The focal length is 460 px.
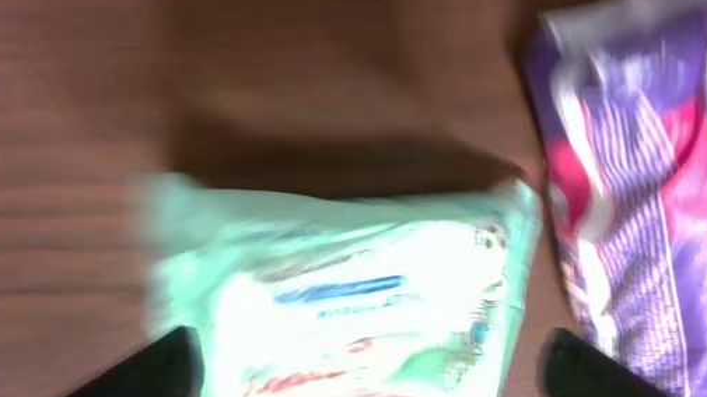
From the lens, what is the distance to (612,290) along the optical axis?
14.3 cm

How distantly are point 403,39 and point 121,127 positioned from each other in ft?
0.317

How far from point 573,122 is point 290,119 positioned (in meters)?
0.088

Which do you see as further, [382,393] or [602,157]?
[382,393]

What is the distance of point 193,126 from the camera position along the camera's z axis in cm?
14.9

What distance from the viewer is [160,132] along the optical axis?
5.82 inches

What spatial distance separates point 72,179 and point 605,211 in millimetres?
166

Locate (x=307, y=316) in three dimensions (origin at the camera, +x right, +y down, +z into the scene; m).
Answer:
(-0.013, 0.034, 0.133)

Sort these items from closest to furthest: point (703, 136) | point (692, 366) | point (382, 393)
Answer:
point (703, 136) < point (692, 366) < point (382, 393)

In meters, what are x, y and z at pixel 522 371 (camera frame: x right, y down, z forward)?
(0.072, 0.074, 0.192)

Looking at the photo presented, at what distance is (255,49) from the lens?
14.7cm

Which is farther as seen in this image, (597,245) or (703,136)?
(597,245)

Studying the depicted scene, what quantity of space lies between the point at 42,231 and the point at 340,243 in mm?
98

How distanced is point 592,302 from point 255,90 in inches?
5.26

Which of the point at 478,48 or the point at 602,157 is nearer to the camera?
the point at 602,157

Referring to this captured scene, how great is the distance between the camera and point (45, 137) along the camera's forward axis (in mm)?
143

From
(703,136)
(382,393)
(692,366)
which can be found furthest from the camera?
(382,393)

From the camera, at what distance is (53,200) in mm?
147

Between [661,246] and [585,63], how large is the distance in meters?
0.056

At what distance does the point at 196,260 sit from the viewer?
0.430 feet

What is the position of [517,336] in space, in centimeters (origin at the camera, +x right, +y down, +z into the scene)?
(6.8, 5.7, 18.7)

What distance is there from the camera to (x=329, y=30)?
0.150 m

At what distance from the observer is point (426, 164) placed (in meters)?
0.165
